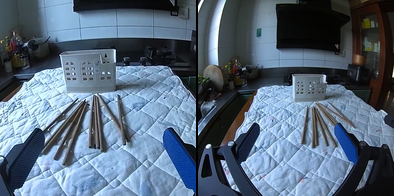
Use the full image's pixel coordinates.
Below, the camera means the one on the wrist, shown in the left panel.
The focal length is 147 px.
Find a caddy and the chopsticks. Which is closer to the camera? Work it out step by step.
Caddy: at (89, 71), depth ≈ 49.6 cm
Chopsticks: at (77, 129), depth ≈ 34.4 cm
Comparison: 34.4 < 49.6
Closer to the camera: chopsticks
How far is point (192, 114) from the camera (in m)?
0.365
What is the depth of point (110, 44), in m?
1.242
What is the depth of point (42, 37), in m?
1.169
